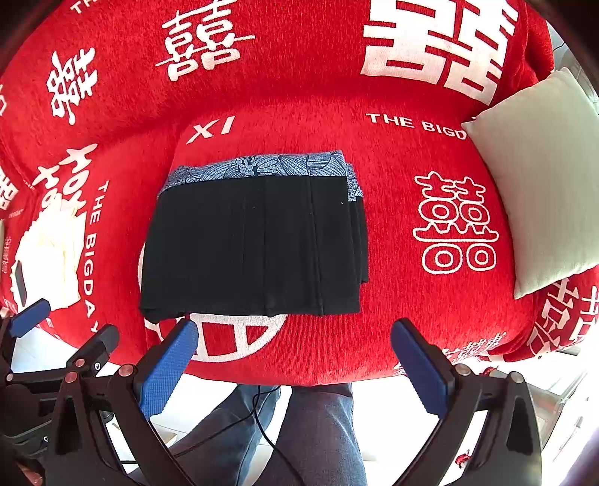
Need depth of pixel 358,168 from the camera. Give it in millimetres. 337 mm
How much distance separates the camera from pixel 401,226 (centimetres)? 31.4 cm
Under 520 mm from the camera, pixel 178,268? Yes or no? yes
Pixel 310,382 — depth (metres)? 0.320 m
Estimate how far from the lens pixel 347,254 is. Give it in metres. 0.250 m
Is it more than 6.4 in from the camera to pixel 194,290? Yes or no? yes
